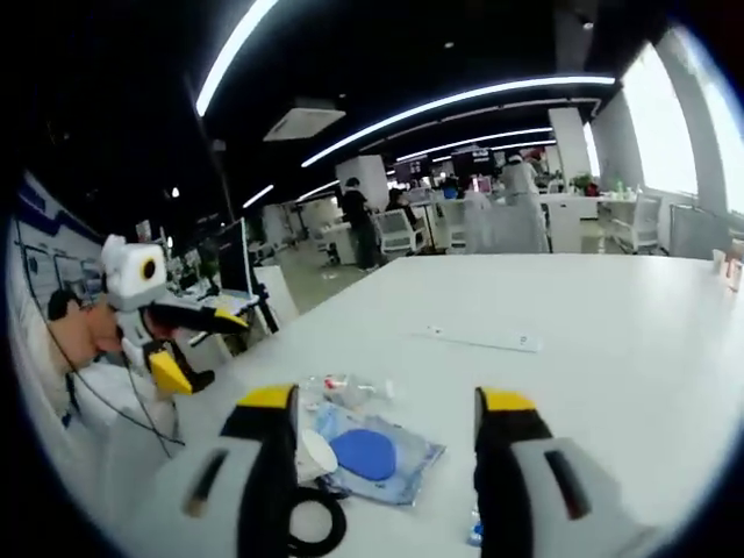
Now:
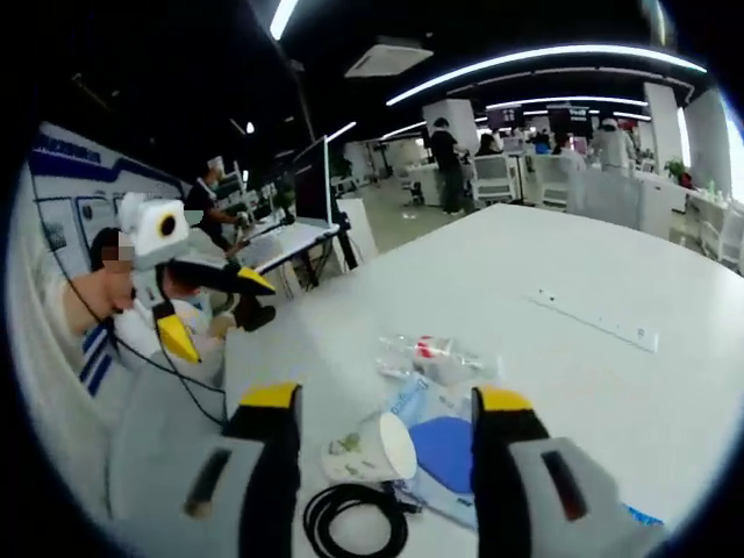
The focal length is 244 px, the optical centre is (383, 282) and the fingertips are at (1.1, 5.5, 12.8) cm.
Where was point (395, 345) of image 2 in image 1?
[311, 386]
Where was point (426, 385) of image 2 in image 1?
[335, 409]
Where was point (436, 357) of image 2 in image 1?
[338, 388]
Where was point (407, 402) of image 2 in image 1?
[325, 424]
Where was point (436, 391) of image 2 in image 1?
[343, 412]
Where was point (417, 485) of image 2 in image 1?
[343, 480]
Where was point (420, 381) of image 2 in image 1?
[330, 407]
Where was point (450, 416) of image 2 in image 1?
[358, 428]
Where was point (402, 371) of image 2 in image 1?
[318, 403]
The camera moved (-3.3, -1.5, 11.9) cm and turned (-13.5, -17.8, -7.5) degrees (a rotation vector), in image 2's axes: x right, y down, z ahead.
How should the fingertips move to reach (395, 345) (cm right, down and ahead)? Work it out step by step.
In image 1: (311, 386)
Lens distortion: too large to triangulate
Depth by eye ≈ 32.5 cm
Right of the camera ≈ 1.7 cm
Down from the camera ≈ 8.7 cm
Offset = (right, down, depth) − fingertips = (1.7, 8.7, 32.5) − (1.1, 5.5, 12.8) = (0.6, 3.2, 19.7) cm
Between the fingers? no
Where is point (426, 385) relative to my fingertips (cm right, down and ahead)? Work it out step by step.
In image 1: (335, 409)
Lens distortion: too large to triangulate
Depth by eye ≈ 28.7 cm
Right of the camera ≈ 5.4 cm
Down from the camera ≈ 13.1 cm
Offset = (right, down, depth) − fingertips = (5.4, 13.1, 28.7) − (1.1, 5.5, 12.8) = (4.3, 7.6, 15.9) cm
Between the fingers? no
